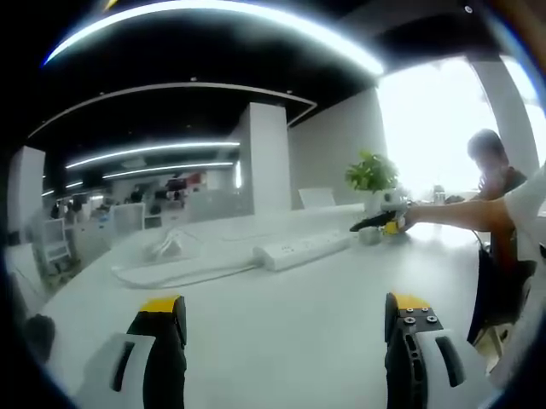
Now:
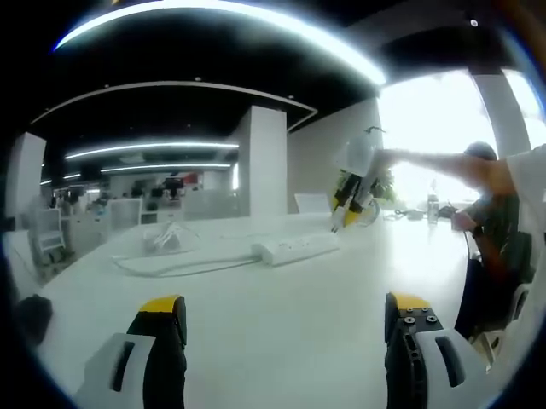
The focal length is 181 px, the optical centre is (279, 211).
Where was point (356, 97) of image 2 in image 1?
[354, 88]
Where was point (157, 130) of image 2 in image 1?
[156, 133]
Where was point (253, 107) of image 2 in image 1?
[252, 104]
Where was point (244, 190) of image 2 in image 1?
[247, 188]
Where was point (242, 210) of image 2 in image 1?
[246, 209]
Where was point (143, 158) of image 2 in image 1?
[145, 162]
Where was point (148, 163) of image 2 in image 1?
[149, 166]
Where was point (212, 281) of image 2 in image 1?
[211, 291]
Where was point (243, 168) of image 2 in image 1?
[245, 165]
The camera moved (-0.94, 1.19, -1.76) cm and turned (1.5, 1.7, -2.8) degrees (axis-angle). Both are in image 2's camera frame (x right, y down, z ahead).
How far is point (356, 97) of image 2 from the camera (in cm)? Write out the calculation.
Match in image 1: (354, 88)
Lens distortion: too large to triangulate
Depth ~ 224.3 cm
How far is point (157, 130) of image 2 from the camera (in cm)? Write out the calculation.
Match in image 1: (156, 133)
Lens distortion: too large to triangulate
Depth ~ 295.3 cm
